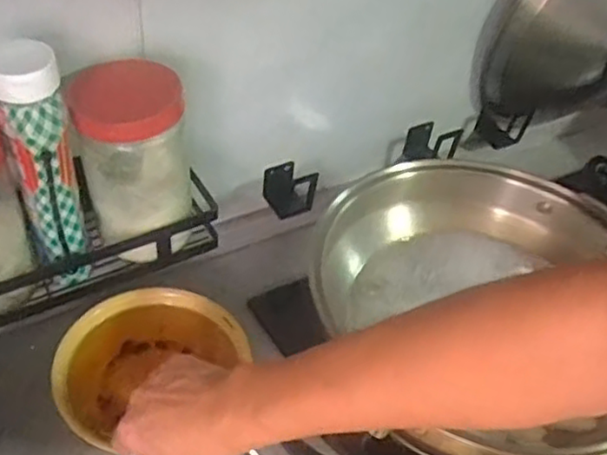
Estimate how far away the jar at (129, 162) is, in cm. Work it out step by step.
Edges: (115, 60), (156, 228)
Physical size ≈ 16.1 cm
Size in the image = sqrt((156 - 115)^2 + (228 - 60)^2) = 173 px
Focal length ≈ 690 px
Distance = focal length * physical size / size in the image = 690 * 16.1 / 173 = 64.2 cm
